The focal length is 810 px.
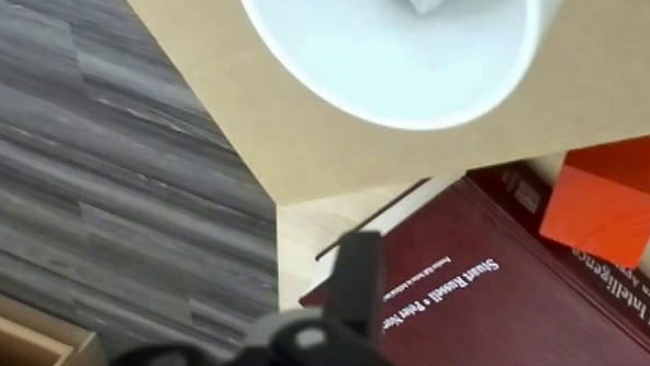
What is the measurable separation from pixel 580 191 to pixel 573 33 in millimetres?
113

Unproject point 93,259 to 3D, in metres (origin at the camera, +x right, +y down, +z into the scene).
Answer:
(-0.712, 0.242, 2.682)

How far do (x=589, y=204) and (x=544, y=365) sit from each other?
0.506 feet

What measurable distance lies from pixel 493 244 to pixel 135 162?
6.212ft

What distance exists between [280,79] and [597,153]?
14.8 centimetres

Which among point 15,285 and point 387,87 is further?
point 15,285

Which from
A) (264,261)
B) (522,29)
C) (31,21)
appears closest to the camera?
(522,29)

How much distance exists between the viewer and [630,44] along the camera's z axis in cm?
26.0

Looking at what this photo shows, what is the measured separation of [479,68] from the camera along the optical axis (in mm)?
195

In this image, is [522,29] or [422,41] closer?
[522,29]

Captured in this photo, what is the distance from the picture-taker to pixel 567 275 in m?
0.42

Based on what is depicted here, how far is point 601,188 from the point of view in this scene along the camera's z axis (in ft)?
1.16

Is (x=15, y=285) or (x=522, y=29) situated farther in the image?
(x=15, y=285)

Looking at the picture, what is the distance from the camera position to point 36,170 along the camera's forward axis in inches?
97.55

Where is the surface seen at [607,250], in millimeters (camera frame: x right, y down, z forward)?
(136, 33, 374)

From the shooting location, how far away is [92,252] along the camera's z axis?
104.56 inches

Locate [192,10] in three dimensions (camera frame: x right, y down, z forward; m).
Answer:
(-0.054, -0.072, 0.348)

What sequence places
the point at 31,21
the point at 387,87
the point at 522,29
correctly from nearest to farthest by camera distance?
the point at 522,29 → the point at 387,87 → the point at 31,21

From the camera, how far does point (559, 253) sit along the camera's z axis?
1.362ft

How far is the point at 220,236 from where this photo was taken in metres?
2.29

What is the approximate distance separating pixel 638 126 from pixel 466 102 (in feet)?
0.38

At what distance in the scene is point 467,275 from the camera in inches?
17.97

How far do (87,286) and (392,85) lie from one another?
2.76 m
